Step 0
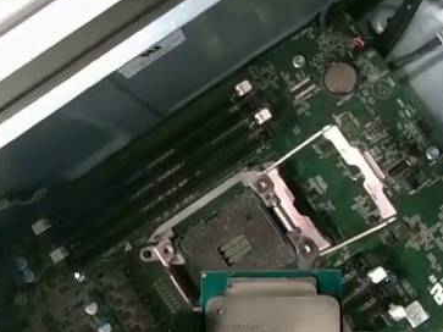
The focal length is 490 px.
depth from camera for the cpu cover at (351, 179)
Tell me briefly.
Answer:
Looks like 299 millimetres.
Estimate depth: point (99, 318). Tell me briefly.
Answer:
Approximately 306 millimetres.
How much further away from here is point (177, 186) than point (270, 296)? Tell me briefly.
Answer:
149 millimetres, approximately.
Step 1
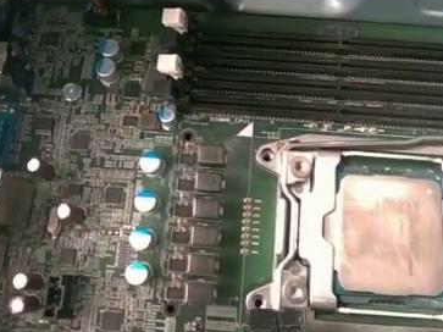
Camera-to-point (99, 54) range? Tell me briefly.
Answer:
Maybe 205 millimetres.
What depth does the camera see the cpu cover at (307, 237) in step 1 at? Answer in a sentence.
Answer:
I'd say 179 millimetres.
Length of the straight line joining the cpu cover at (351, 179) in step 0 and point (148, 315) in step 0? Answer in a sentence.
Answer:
I'd say 149 millimetres.
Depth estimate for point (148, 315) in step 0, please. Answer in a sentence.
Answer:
It's roughly 299 millimetres from the lens.
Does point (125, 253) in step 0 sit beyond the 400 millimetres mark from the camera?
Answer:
nope
